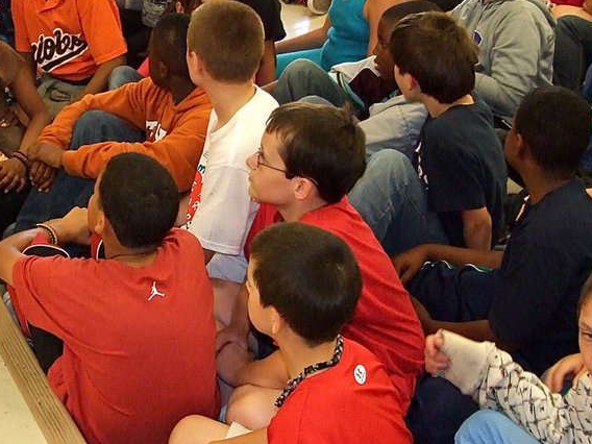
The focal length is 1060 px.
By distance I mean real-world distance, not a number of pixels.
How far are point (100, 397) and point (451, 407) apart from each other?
79 cm

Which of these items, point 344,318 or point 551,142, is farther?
point 551,142

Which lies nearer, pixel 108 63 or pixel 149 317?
pixel 149 317

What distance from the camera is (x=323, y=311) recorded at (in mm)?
1941

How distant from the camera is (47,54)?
373cm

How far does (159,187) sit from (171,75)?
90cm

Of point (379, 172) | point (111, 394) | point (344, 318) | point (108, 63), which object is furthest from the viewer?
point (108, 63)

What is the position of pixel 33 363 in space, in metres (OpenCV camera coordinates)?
(-0.64, 0.35, 2.55)

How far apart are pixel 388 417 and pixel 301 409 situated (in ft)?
0.55

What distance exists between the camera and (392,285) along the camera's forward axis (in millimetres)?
2379

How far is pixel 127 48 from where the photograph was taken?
397 centimetres

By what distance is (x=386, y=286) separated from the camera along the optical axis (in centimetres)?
237

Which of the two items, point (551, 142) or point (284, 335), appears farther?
point (551, 142)

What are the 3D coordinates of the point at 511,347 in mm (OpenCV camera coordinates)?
(490, 288, 2540)

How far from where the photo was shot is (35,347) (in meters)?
2.65

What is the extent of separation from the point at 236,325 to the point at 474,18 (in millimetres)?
1558

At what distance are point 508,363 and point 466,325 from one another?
0.34 m

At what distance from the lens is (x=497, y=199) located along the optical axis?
2.93 metres

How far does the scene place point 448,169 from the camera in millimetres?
2831

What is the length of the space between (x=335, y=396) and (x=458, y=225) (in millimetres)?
1151

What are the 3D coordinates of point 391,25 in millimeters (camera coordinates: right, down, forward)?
(290, -602, 3294)

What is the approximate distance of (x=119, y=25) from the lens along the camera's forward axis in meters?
3.67

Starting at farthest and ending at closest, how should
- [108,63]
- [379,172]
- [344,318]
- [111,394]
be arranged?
[108,63], [379,172], [111,394], [344,318]
